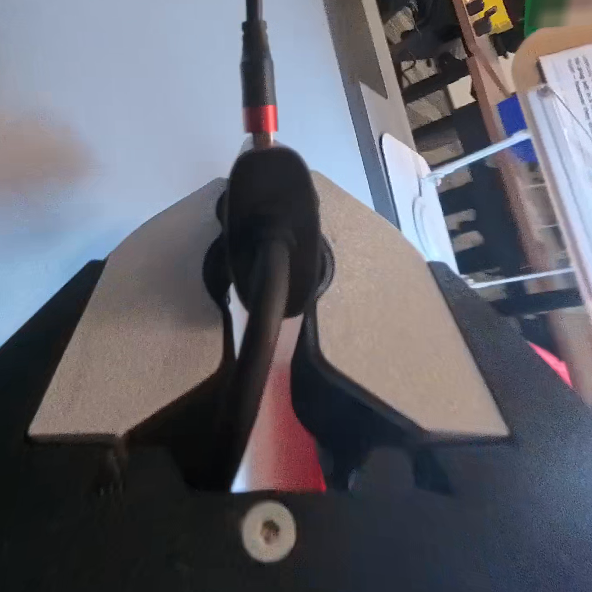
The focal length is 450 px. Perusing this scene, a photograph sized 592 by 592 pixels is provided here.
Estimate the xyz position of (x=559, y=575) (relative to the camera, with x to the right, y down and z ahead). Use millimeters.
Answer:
(27, 27, 55)

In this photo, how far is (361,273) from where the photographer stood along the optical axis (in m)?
0.093

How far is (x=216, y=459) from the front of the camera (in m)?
0.073

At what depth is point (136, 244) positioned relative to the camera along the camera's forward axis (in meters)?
0.097

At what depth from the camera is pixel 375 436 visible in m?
0.071

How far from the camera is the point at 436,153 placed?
281.5 cm

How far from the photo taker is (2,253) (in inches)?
6.09

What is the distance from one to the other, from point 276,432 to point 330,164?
225 mm

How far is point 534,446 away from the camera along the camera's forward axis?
6.9cm

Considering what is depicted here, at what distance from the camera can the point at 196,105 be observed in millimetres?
251

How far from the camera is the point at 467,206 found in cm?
206.4

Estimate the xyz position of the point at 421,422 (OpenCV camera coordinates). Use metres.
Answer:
(0.017, 0.017, 0.070)

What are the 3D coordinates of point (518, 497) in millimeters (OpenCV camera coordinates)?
(27, 23, 63)
